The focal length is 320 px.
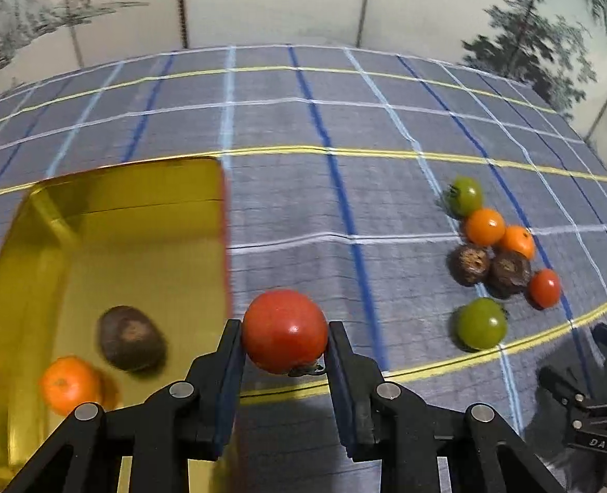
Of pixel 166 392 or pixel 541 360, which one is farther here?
pixel 541 360

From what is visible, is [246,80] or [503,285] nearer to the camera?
[503,285]

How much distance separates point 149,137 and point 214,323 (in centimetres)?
23.3

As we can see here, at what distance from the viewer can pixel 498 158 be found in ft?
1.160

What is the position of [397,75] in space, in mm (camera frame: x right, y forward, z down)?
(162, 463, -284)

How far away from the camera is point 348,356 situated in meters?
0.094

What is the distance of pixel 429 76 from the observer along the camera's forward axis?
48.7 cm

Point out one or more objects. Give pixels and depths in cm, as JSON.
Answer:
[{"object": "gold toffee tin", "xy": [22, 269], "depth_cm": 18.0}, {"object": "dark brown fruit", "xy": [131, 337], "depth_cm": 16.2}, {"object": "red tomato", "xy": [285, 330], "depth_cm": 10.3}]

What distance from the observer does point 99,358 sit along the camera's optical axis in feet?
0.567

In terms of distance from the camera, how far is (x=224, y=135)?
31.6 centimetres

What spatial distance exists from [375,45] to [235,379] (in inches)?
38.75

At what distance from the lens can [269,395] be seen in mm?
176

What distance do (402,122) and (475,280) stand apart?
0.756 feet

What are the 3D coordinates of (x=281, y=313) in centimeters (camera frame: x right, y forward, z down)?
(-0.7, 10.5, 2.2)

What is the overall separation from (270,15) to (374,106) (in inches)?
22.78

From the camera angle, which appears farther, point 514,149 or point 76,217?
point 514,149

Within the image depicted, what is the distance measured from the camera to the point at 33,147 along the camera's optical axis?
0.972 feet

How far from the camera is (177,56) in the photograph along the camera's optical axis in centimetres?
45.5
